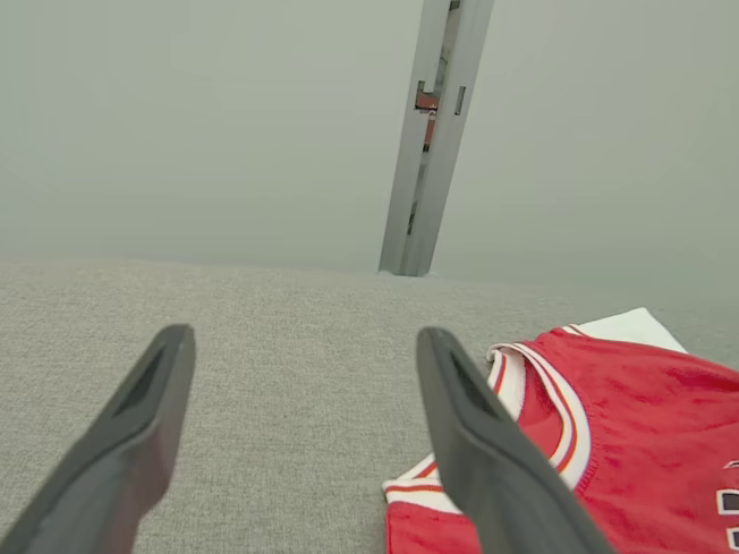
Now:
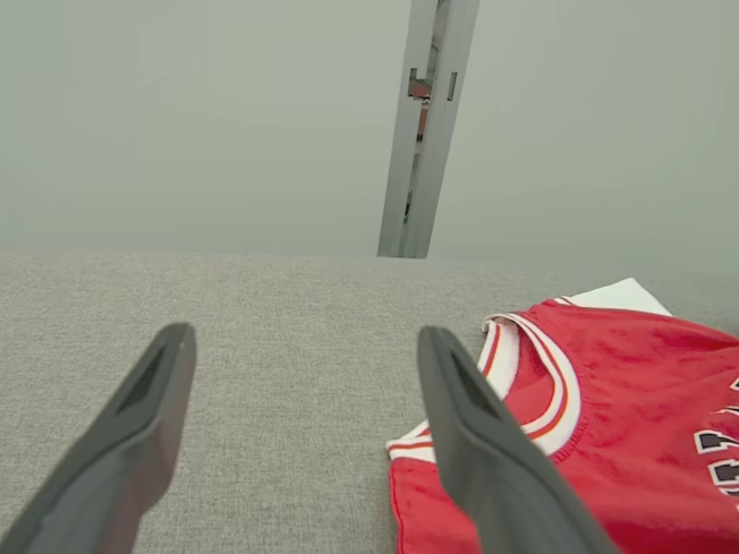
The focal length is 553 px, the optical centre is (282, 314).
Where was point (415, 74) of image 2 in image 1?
[423, 86]
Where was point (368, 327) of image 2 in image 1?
[368, 353]
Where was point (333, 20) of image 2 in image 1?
[341, 30]
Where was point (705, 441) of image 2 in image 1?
[727, 501]
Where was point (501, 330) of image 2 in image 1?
[507, 361]
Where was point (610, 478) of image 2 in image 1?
[619, 530]
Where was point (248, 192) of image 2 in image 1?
[250, 201]
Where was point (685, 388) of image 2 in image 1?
[699, 432]
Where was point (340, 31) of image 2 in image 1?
[348, 40]
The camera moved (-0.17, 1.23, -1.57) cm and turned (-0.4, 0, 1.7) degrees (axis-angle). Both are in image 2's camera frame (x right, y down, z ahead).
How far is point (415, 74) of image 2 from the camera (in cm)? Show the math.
In image 1: (423, 86)
Lens distortion: small
With the camera's turn undone = (423, 86) rotated by (0.4, 0, -1.7) degrees = (417, 77)
Parallax in y = 77 − 74 = 3 px, too small to triangulate
Estimated depth ≈ 70.2 cm
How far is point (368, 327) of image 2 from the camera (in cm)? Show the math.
In image 1: (368, 353)
Lens distortion: small
With the camera's turn undone = (368, 353) rotated by (0.4, 0, -1.7) degrees = (369, 347)
Parallax in y = 347 − 327 = 20 px
Pixels from centre = 347 − 314 = 33 px
Depth = (focal length × move down − pixels from centre × move ahead) / parallax = (553 × 1.23 − 33 × (-1.57)) / 20 = (680.19 − (-51.81)) / 20 = 732 / 20 = 36.6 cm
